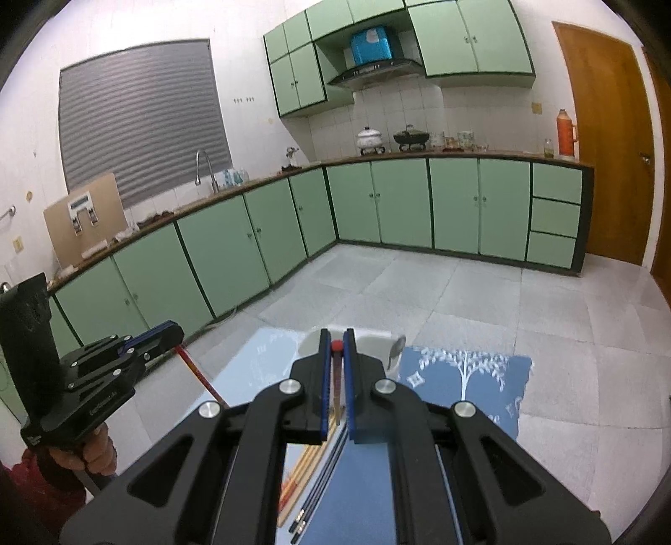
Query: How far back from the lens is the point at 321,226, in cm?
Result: Relative to the camera, the point at 321,226 sits at a depth of 225.1 centimeters.
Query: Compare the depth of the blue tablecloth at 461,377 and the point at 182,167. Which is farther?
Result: Checking the blue tablecloth at 461,377 against the point at 182,167, the farther from the camera turns out to be the point at 182,167.
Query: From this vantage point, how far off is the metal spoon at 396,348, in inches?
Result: The metal spoon at 396,348 lies at roughly 13.6 inches from the camera.
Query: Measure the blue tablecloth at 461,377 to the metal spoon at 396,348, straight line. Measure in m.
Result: The blue tablecloth at 461,377 and the metal spoon at 396,348 are 0.168 meters apart.
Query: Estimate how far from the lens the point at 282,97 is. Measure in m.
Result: From where the picture was taken, the point at 282,97 is about 2.110 meters away.
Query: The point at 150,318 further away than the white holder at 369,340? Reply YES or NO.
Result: YES.
